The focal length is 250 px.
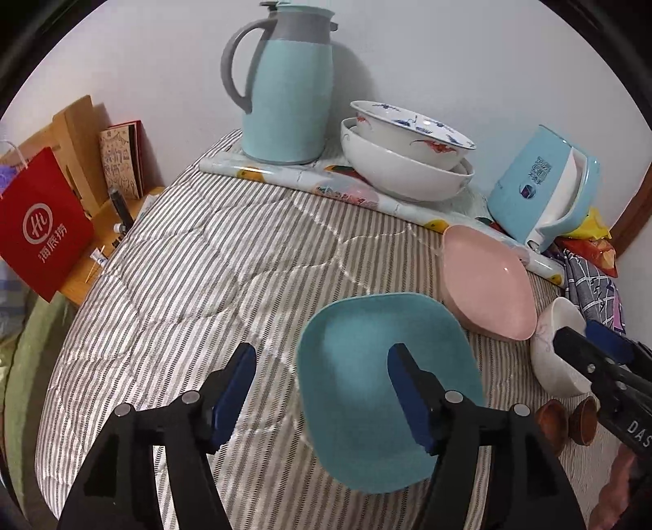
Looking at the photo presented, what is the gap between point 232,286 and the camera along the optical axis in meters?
0.22

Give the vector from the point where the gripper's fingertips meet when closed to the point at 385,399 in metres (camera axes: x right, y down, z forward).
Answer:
(0.046, 0.050, 0.035)

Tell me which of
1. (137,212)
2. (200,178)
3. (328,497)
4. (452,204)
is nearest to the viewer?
(328,497)

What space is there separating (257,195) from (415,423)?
28.9 centimetres

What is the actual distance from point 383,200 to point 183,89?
46.6cm

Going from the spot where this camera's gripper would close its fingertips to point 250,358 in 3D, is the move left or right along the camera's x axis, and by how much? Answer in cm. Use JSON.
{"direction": "left", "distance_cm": 3.2}

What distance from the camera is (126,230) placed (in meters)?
0.43

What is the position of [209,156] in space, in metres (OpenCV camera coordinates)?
(-0.175, -0.197, 0.325)

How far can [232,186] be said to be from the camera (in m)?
0.29

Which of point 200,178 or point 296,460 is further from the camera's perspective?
point 200,178

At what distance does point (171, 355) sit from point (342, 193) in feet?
0.81

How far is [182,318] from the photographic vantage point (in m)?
0.19

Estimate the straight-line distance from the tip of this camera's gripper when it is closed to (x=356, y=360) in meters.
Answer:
0.06

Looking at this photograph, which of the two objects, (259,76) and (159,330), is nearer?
(159,330)

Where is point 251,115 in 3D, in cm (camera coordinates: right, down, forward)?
(-9.4, -22.4, 27.0)

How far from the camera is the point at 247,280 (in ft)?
0.73

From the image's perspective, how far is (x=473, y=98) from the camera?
27.6 centimetres

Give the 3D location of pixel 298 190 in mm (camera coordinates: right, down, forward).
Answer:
(-31, -118, 302)

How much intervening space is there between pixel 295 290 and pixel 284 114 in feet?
0.75

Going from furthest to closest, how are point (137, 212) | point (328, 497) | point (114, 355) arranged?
point (137, 212) > point (114, 355) > point (328, 497)

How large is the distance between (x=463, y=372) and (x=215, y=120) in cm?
56.8

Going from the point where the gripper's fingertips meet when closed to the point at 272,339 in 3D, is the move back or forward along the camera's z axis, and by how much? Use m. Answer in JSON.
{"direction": "forward", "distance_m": 0.065}

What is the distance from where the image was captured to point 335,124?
37.7 cm

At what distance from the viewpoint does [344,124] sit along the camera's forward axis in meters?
0.29

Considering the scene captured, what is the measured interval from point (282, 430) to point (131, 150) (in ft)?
2.16

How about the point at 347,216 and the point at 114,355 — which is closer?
the point at 114,355

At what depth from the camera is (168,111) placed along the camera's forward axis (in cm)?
37.6
